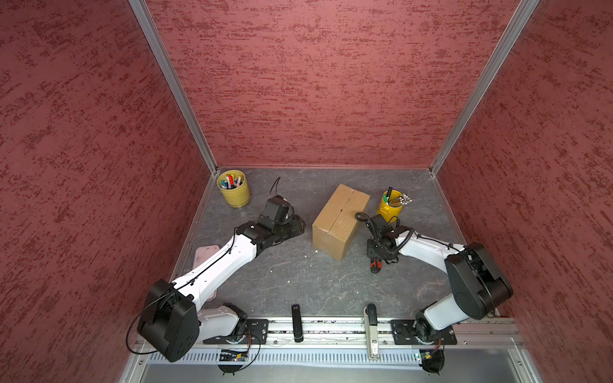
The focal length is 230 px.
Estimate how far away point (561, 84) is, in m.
0.634
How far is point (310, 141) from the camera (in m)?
1.129
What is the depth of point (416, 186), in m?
1.167
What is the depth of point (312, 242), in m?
0.922
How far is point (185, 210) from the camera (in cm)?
102.4
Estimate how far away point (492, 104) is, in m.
0.883
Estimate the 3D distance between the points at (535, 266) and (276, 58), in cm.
108.1
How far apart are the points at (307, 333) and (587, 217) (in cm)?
83.2
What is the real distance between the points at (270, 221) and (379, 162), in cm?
81.2
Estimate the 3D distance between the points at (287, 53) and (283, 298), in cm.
87.1
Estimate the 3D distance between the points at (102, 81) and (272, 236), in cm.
61.1
